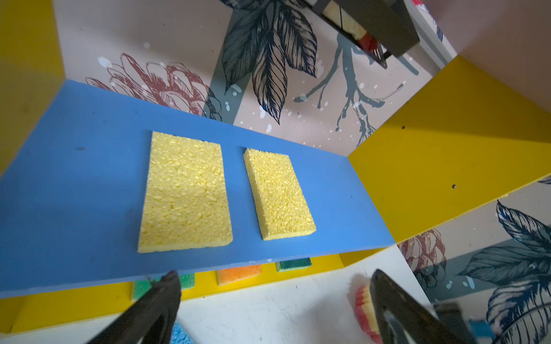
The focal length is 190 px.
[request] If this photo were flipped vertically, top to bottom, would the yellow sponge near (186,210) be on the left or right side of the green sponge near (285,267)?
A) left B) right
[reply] A)
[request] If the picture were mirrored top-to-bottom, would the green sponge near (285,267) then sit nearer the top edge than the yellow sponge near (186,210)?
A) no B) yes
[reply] B)
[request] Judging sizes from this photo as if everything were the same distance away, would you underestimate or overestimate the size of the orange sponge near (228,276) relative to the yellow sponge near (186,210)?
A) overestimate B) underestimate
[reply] B)
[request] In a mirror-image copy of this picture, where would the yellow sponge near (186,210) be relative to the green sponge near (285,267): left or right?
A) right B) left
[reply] A)
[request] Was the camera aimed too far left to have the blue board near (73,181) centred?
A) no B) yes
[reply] A)
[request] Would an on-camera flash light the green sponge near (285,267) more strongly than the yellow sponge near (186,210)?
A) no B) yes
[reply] A)
